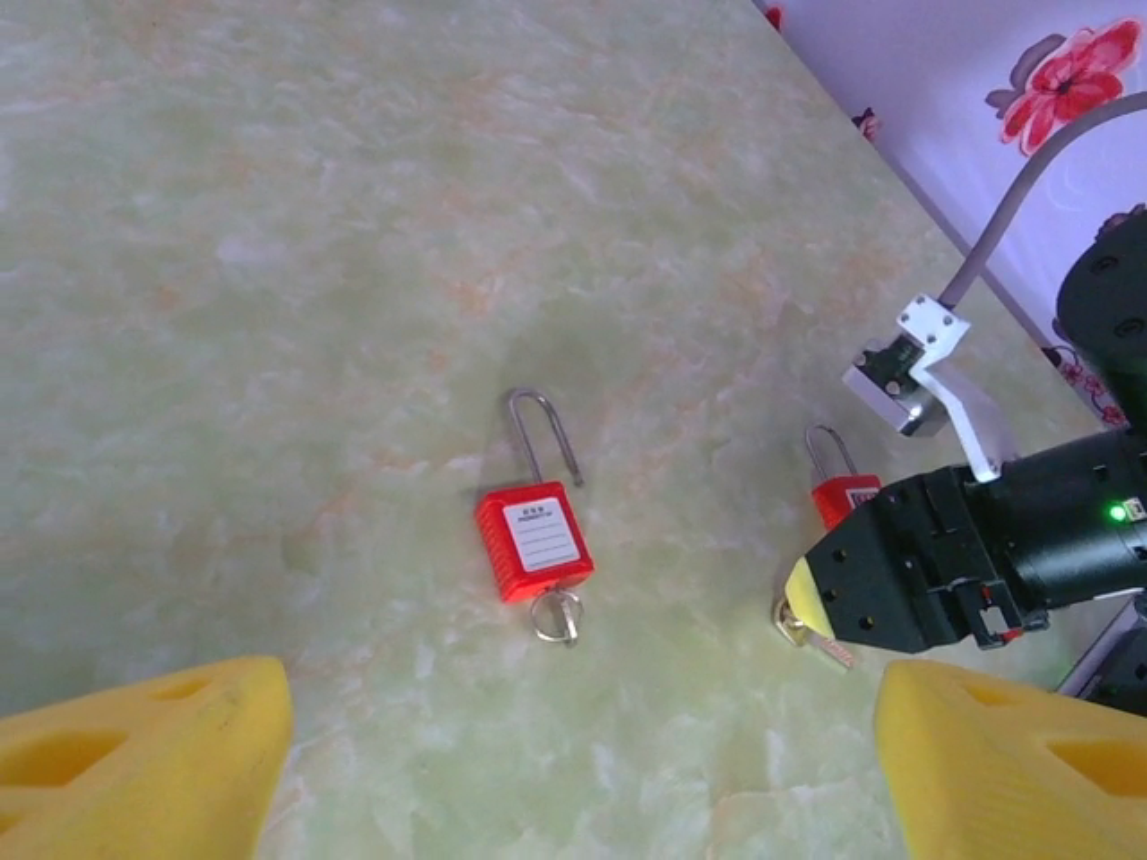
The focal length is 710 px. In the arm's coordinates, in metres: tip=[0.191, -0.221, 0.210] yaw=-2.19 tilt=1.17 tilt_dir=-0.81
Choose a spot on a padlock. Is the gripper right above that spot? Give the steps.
Padlock: pixel (531, 536)
Spot straight below the gripper: (349, 809)
Offset right in the image ≈ 0.052 m
Offset up in the image ≈ 0.106 m
Image right, in the arm's axes = (cos(yaw), sin(yaw)) = (cos(-2.19), sin(-2.19)) = (-0.580, -0.814)
Image up, in the arm's axes = (-sin(yaw), cos(yaw)) = (0.814, -0.580)
Move = offset right * image right + offset up * image up = 0.052 * (-0.580, -0.814) + 0.106 * (0.814, -0.580) = (0.056, -0.104) m
Target = tip + move = (0.191, -0.221) + (0.056, -0.104) = (0.247, -0.325) m
Distance to move = sqrt(0.056^2 + (-0.104)^2) = 0.118 m
Lined up (within 0.02 m)? 0.118 >= 0.02, so no
